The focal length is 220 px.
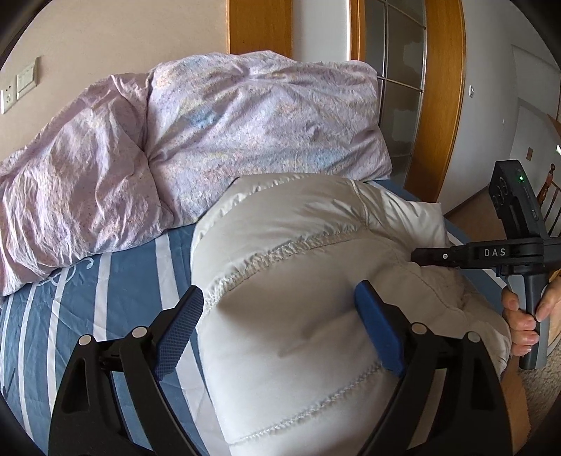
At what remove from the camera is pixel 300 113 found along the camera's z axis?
1.217ft

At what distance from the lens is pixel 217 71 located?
30.7cm

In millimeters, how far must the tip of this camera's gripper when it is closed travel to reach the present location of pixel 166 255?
276

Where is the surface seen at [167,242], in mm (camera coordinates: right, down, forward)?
(-202, 26, 354)

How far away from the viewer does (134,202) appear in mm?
310

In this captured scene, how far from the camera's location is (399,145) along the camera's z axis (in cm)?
120.0

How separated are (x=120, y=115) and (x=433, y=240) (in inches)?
19.94

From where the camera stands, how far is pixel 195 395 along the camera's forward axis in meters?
0.165

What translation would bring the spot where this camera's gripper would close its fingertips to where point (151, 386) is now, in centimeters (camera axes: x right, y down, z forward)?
(-3.7, 1.1, -8.9)

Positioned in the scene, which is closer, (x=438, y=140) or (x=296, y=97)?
(x=296, y=97)

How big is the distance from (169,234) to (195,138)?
0.187m

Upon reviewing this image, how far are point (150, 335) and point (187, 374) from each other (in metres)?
0.178

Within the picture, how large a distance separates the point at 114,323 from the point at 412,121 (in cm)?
167.8

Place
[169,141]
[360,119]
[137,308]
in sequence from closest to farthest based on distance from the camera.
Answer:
[137,308], [169,141], [360,119]

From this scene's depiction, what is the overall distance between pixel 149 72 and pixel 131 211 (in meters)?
0.297

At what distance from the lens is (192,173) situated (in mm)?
353

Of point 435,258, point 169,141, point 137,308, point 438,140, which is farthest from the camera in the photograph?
point 438,140

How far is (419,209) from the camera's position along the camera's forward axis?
191 mm

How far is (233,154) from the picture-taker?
356 millimetres

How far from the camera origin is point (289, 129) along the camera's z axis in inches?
14.64

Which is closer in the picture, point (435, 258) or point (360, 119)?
point (435, 258)

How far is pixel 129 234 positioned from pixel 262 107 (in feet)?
1.096

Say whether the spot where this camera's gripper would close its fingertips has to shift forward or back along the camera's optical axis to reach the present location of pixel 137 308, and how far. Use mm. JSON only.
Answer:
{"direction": "forward", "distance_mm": 114}

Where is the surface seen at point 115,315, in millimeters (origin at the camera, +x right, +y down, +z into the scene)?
(-241, 128, 230)

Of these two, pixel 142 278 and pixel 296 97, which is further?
pixel 296 97

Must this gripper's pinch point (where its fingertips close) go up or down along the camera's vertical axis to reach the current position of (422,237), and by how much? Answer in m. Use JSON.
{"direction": "up", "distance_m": 0.025}

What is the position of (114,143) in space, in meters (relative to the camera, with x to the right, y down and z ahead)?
(-0.286, -0.146, 0.273)
